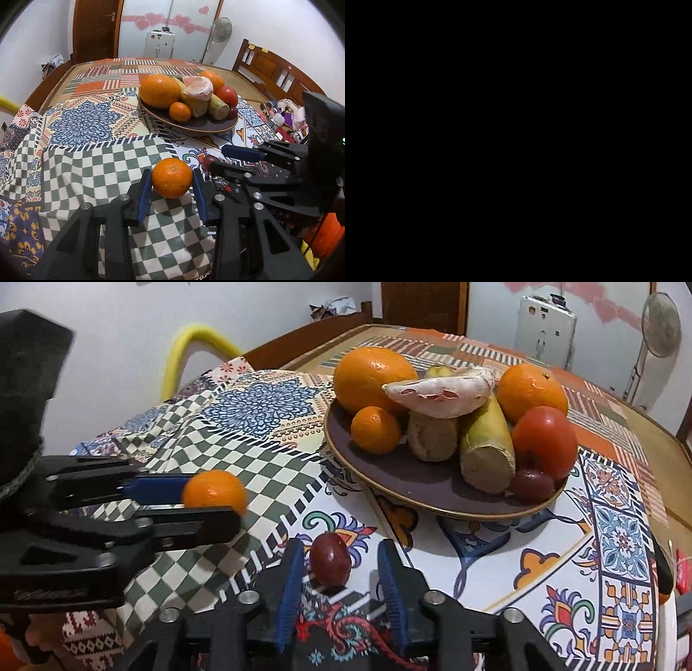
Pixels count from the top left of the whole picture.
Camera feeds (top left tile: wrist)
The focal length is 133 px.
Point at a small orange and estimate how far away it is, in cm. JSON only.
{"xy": [172, 178], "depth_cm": 10.3}
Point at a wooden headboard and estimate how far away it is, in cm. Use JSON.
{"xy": [270, 69], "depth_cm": 99.4}
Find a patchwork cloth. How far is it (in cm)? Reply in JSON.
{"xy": [82, 122], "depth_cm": 18.7}
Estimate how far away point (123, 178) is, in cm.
14.0
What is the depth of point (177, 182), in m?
0.10
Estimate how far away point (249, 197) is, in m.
0.09
